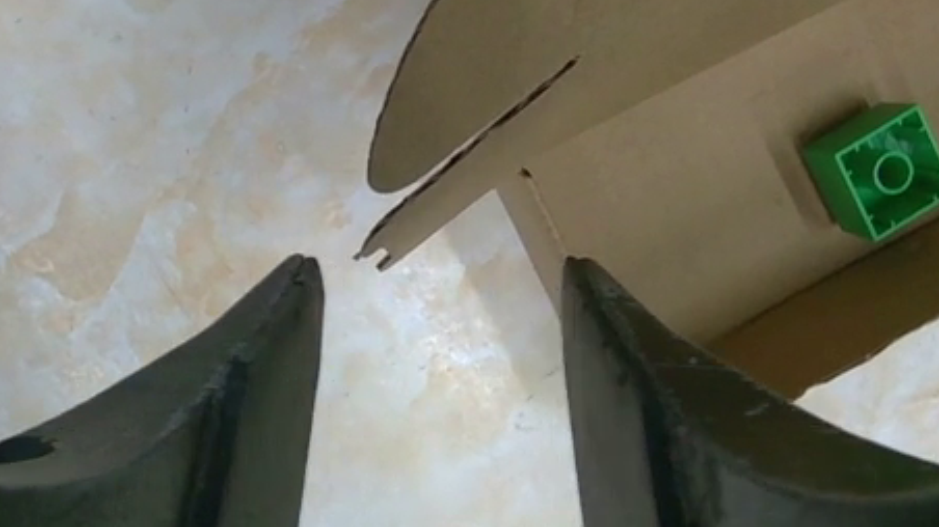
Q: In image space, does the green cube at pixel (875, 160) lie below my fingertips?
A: No
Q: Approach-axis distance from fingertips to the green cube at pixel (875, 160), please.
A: 3.9 in
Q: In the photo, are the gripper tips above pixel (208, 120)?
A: No
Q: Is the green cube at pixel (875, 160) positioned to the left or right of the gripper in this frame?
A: Right
